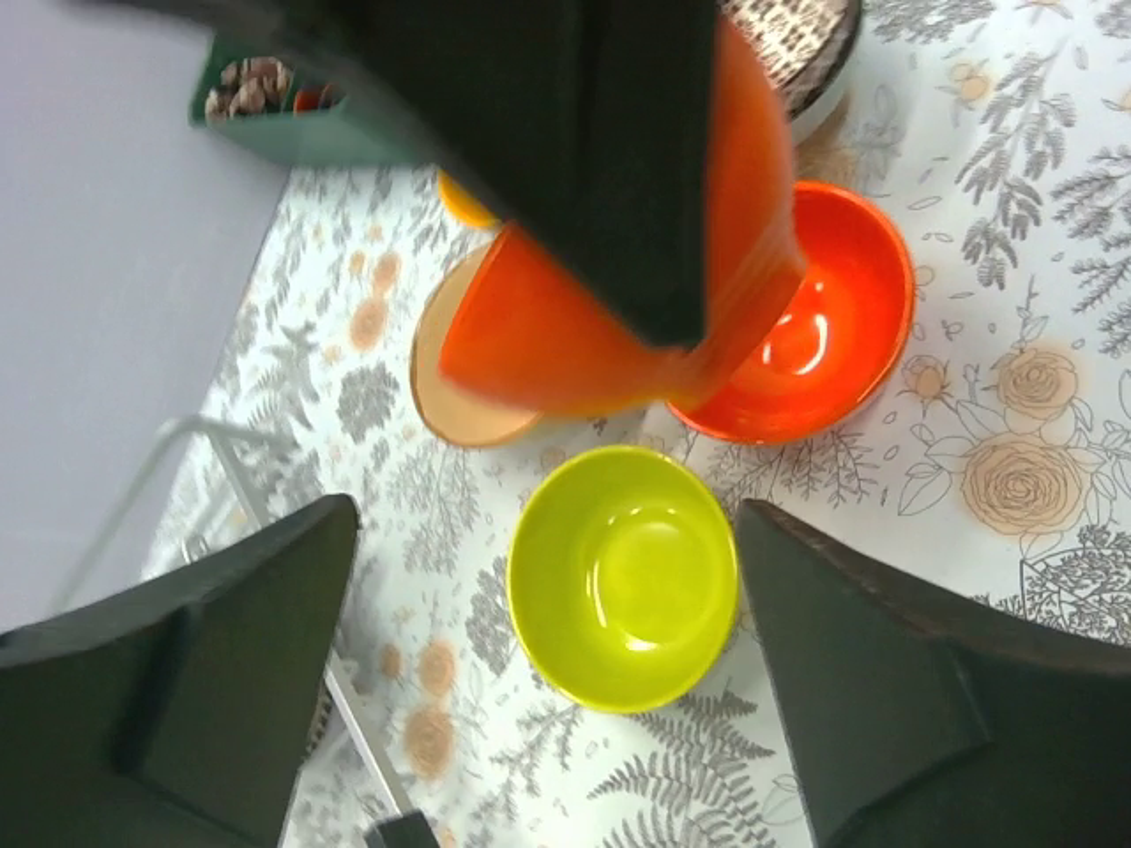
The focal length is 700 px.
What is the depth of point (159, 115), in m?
0.56
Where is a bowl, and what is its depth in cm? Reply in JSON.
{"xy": [622, 569], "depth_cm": 34.2}
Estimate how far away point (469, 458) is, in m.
0.42
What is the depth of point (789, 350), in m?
0.31
